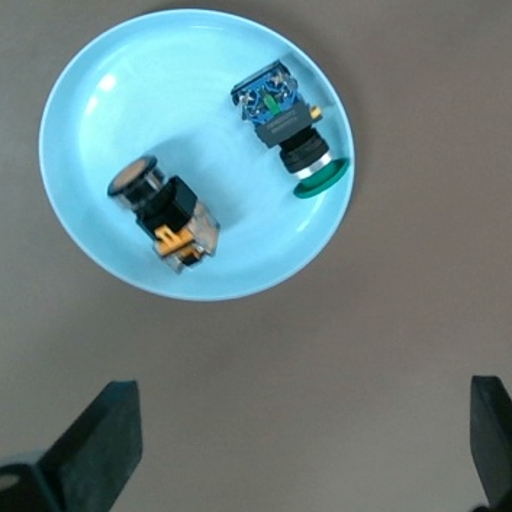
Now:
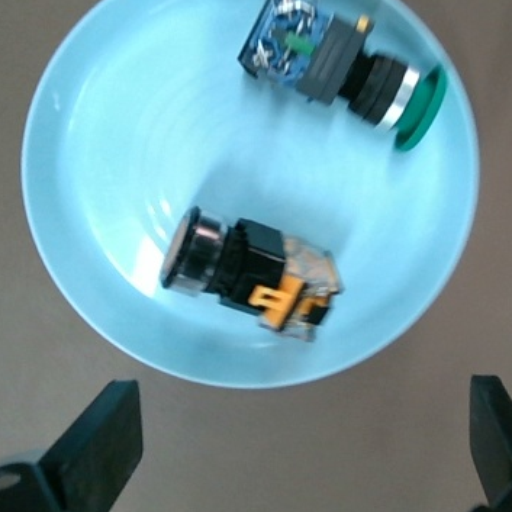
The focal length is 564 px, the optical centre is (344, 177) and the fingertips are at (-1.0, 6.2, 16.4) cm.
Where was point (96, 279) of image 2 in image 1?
[64, 162]
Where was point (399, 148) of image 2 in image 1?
[296, 193]
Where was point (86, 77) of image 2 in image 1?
[134, 40]
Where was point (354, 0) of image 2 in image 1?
[320, 94]
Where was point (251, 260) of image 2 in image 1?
[170, 209]
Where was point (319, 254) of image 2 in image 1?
[212, 223]
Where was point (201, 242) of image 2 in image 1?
[147, 183]
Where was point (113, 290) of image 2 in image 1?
[70, 174]
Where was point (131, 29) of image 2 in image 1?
[177, 28]
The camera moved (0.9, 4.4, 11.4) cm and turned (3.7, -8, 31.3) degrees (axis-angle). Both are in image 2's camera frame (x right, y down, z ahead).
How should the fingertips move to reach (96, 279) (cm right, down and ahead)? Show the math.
In image 1: (64, 162)
Lens distortion: small
With the camera's turn undone = (64, 162) rotated by (-3.7, 8, -31.3) degrees = (191, 317)
Parallax in x = 191 - 96 = 95 px
Pixels from centre = 191 - 344 = -153 px
Depth = (focal length × move right - pixels from centre × move ahead) / parallax = (564 × 0.9 - (-153) × 11.4) / 95 = (507.6 - (-1744.2)) / 95 = 2251.8 / 95 = 23.7 cm
Right of the camera = (x - centre x) × depth / focal length = (96 - 344) × 23.7 / 564 = -10.4 cm
Down from the camera = (y - centre y) × depth / focal length = (279 - 177) × 23.7 / 564 = 4.3 cm
Offset = (right, down, depth) - fingertips = (-10.4, 4.3, 23.7) - (-1.0, 6.2, 16.4) = (-9.4, -1.9, 7.3) cm
If I closed now, would that point be between the fingertips? no
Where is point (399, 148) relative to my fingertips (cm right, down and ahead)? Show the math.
In image 1: (296, 193)
Lens distortion: small
With the camera's turn undone = (296, 193) rotated by (-3.7, 8, -31.3) degrees = (396, 229)
Parallax in y = 229 - 148 = 81 px
Pixels from centre = 229 - 177 = 52 px
Depth = (focal length × move down - pixels from centre × move ahead) / parallax = (564 × 4.4 - 52 × 11.4) / 81 = (2481.6 - 592.8) / 81 = 1888.8 / 81 = 23.3 cm
Right of the camera = (x - centre x) × depth / focal length = (399 - 344) × 23.3 / 564 = 2.3 cm
Down from the camera = (y - centre y) × depth / focal length = (148 - 177) × 23.3 / 564 = -1.2 cm
Offset = (right, down, depth) - fingertips = (2.3, -1.2, 23.3) - (-1.0, 6.2, 16.4) = (3.3, -7.4, 6.9) cm
If I closed now, would that point be between the fingertips? no
